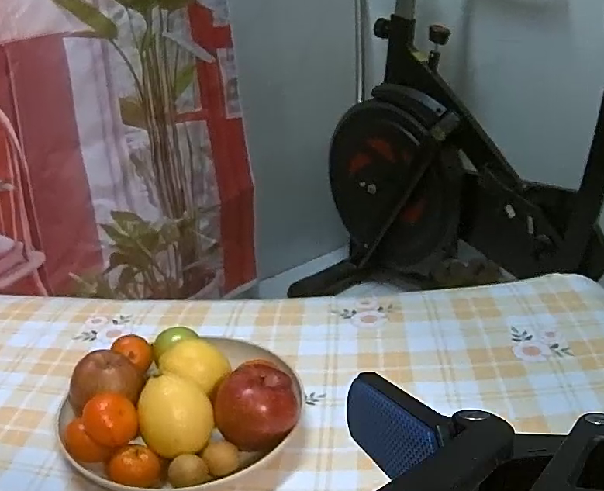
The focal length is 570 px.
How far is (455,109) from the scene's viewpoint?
132.6cm

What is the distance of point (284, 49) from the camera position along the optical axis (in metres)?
1.611

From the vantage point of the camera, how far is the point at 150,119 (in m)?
1.020

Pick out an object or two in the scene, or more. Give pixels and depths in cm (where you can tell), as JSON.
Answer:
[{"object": "exercise bike", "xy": [458, 167], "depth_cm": 137.6}, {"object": "checked cloth", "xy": [458, 368], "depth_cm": 49.9}, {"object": "brownish apple", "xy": [105, 374], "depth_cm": 41.7}, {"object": "green fruit", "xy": [173, 339]}, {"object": "red apple", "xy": [258, 403], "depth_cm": 38.8}]

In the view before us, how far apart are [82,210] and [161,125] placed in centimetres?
22.4

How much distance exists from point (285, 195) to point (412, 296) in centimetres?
112.5

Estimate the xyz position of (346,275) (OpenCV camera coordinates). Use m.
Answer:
(0.131, 0.086, 1.676)

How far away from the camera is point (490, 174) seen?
1.115 meters

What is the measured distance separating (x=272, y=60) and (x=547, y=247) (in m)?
0.903

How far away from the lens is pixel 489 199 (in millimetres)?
1325

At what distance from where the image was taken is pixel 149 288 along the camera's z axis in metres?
1.096

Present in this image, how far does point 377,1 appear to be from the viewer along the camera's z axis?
171.8 centimetres

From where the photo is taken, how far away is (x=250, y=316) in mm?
610

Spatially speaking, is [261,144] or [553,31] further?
[261,144]

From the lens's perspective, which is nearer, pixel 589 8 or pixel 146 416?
pixel 146 416

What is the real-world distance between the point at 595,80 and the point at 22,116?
1271 millimetres

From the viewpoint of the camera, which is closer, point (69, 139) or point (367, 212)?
point (69, 139)

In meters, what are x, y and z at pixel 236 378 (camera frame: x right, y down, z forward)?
(-0.045, 0.094, 0.403)
